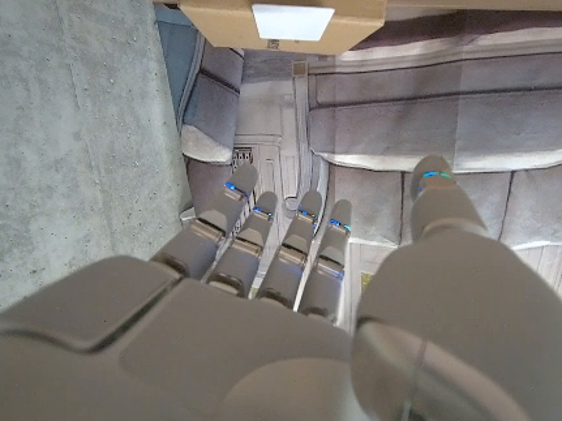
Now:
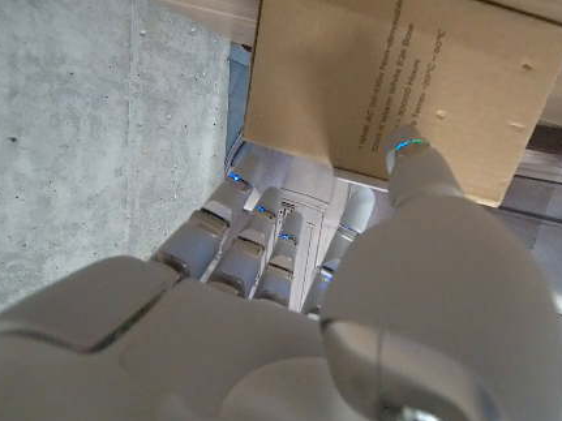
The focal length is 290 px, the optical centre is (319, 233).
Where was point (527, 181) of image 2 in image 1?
[442, 66]
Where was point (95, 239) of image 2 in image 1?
[71, 202]
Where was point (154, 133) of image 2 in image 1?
[101, 98]
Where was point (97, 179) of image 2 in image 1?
[58, 142]
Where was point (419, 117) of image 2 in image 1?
out of view
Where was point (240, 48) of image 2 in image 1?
[164, 8]
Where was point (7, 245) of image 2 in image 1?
out of view
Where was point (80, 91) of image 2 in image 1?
[21, 54]
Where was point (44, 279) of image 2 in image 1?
[34, 240]
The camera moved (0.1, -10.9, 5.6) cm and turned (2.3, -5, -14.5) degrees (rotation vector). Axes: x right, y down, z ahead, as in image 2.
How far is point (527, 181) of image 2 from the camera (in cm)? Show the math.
In image 1: (442, 66)
Lens distortion: small, but non-square pixels can throw off triangulation
Depth ≈ 43.2 cm
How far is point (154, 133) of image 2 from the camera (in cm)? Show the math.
In image 1: (101, 98)
Lens distortion: small, but non-square pixels can throw off triangulation
Depth ≈ 40.7 cm
